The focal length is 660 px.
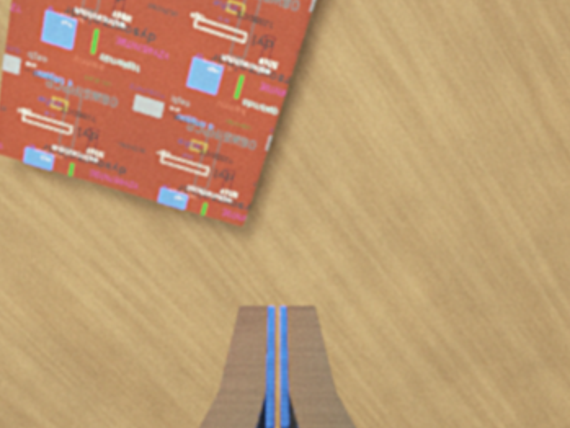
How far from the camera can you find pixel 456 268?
366 mm

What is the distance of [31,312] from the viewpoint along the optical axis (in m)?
0.393

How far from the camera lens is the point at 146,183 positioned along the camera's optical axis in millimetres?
336

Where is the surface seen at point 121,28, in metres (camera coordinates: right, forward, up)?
(-0.075, 0.302, 0.085)

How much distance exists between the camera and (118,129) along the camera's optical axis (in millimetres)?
324

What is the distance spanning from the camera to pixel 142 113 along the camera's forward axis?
0.319 meters

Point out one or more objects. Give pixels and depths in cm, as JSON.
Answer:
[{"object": "book", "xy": [160, 36], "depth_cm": 30.3}]

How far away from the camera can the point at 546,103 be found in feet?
1.061

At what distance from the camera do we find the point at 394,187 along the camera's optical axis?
0.346 meters

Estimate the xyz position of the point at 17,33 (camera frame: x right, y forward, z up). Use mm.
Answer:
(-124, 305, 84)

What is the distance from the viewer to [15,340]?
0.402 metres

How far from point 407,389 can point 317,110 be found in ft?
0.609
